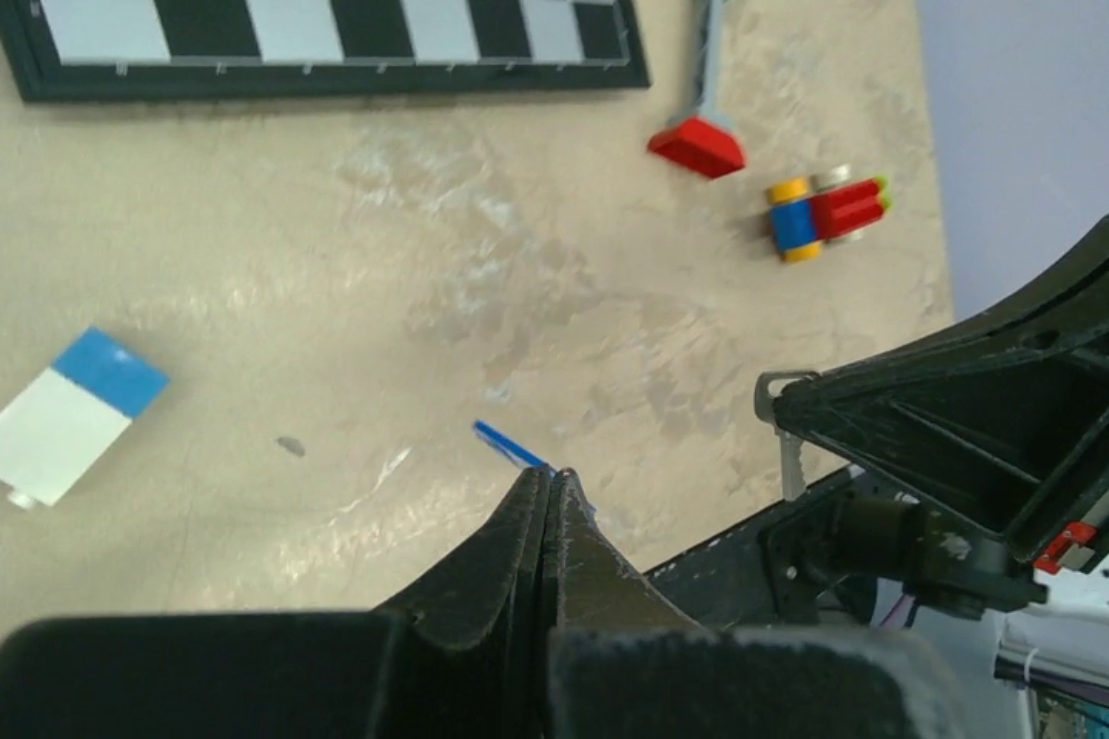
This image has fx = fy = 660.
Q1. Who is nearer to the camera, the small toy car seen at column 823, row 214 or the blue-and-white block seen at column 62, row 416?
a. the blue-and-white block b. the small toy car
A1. a. the blue-and-white block

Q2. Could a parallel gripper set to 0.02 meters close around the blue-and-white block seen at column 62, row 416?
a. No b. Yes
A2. a. No

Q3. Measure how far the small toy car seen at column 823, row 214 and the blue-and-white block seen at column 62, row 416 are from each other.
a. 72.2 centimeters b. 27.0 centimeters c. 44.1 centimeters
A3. c. 44.1 centimeters

